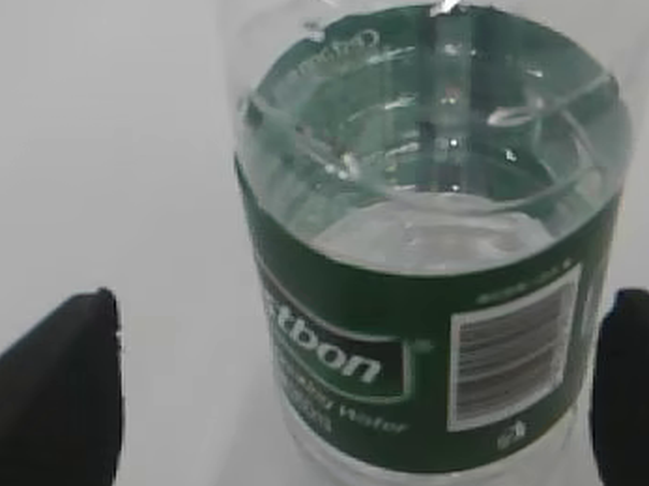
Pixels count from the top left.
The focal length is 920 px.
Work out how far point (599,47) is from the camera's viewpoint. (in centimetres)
Approximately 28.0 cm.
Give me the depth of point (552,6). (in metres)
Somewhere near 0.296 m.
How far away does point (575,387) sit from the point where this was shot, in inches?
I'd say 6.5 in.
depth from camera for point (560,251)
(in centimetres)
Maybe 12.8 cm.
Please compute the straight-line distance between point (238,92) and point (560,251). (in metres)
That's roughly 0.168 m.
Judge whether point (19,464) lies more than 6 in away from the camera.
no
